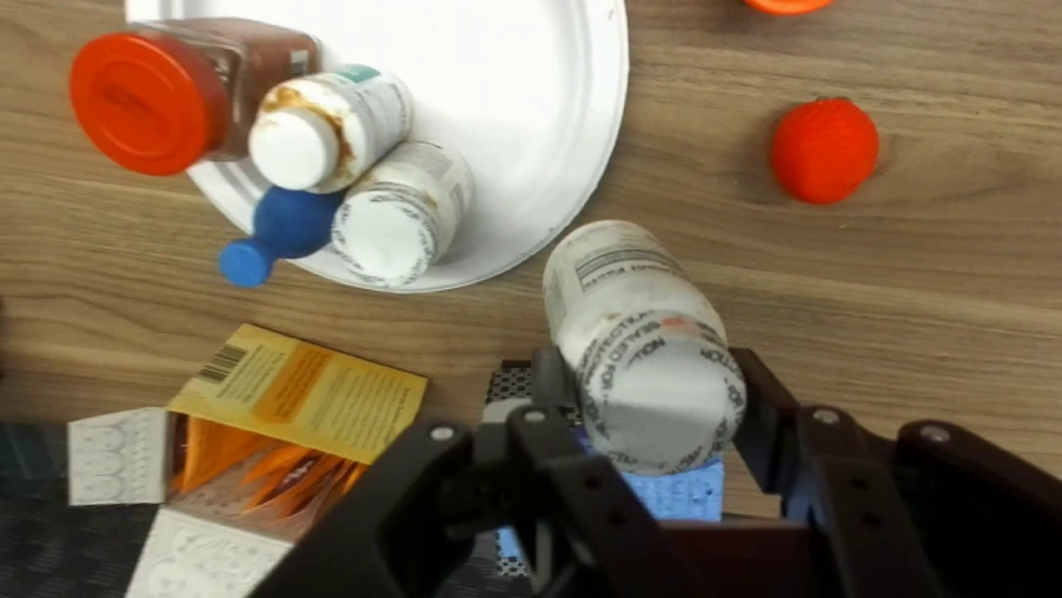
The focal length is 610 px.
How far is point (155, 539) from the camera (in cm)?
30.9
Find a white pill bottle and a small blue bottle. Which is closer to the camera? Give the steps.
White pill bottle: at (626, 278), depth ≈ 16.3 cm
Small blue bottle: at (290, 222), depth ≈ 23.2 cm
Depths: 16.3 < 23.2
Closer to the camera: white pill bottle
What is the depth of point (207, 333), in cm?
35.7
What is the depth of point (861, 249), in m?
0.313
